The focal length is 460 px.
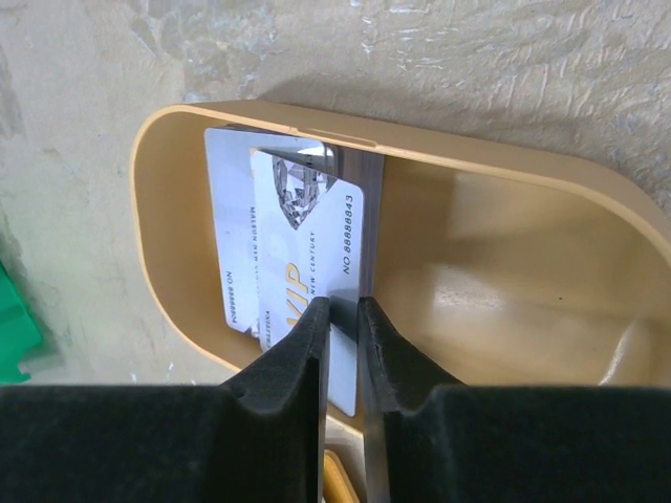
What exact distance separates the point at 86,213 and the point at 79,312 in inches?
3.73

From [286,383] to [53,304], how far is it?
0.357m

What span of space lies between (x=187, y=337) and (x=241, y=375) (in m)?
0.120

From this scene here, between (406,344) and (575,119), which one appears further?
(575,119)

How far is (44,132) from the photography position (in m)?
0.287

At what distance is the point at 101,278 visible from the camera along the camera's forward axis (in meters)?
0.308

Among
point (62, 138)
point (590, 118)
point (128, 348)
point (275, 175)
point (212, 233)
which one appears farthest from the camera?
point (128, 348)

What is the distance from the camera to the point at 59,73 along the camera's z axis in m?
0.259

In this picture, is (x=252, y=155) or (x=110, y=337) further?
(x=110, y=337)

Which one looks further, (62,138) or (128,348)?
(128,348)

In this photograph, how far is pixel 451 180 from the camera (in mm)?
150

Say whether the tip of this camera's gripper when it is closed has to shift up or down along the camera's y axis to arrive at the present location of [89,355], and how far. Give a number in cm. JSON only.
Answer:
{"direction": "down", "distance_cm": 6.4}

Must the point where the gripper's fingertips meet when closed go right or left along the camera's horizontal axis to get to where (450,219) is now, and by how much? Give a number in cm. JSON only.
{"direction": "right", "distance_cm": 3.6}

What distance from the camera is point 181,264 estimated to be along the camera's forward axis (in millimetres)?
205

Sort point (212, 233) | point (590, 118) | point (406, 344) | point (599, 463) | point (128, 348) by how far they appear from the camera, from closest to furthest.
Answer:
point (599, 463) < point (406, 344) < point (590, 118) < point (212, 233) < point (128, 348)

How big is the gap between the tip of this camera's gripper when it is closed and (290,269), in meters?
0.024

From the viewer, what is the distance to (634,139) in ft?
0.400

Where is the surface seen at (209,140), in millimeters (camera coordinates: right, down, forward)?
(-46, -40, 167)

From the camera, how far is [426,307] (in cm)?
17.2

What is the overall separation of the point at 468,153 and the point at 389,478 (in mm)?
82

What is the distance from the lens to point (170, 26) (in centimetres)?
20.2

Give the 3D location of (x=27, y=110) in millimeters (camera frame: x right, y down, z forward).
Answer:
(-193, -88, 290)

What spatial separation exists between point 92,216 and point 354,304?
22.0 centimetres

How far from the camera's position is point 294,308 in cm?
16.5

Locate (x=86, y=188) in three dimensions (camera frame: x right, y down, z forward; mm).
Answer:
(-152, -39, 282)

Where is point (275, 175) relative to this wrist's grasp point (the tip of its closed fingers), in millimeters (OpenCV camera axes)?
(-23, -42, 0)

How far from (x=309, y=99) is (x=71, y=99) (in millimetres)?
165
